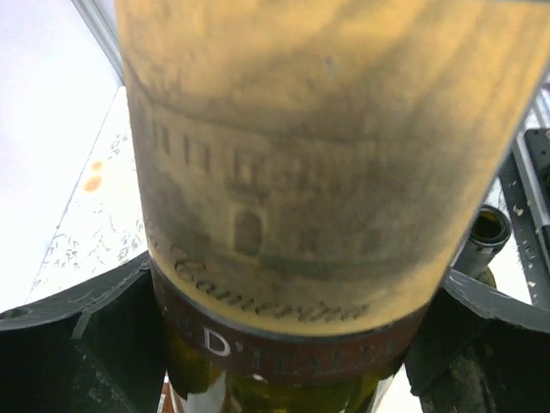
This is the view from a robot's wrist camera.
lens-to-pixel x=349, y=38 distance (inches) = 2.0
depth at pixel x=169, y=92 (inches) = 2.4
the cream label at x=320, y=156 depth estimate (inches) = 2.3
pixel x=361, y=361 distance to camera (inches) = 3.5
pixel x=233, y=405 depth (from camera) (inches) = 3.9
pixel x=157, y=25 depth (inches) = 2.2
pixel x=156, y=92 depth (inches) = 2.5
